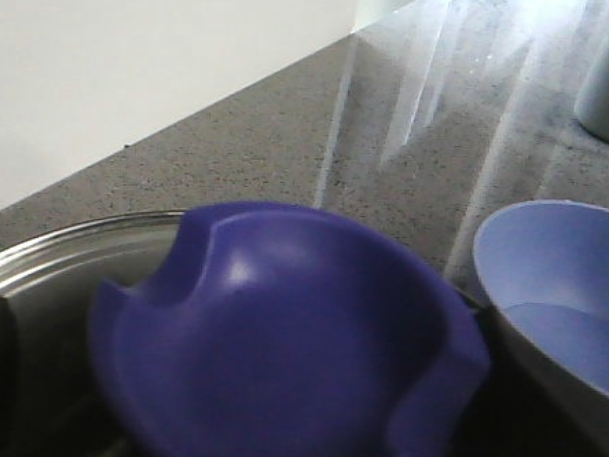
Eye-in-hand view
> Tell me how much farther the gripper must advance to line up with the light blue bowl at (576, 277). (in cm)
The light blue bowl at (576, 277) is 25.0 cm ahead.
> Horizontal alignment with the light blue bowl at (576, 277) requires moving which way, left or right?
Confirmed: right.
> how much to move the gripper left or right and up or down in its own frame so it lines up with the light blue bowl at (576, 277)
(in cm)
Aligning the claw with the light blue bowl at (576, 277) in the tool frame takes 20.2 cm right and 13.2 cm down.
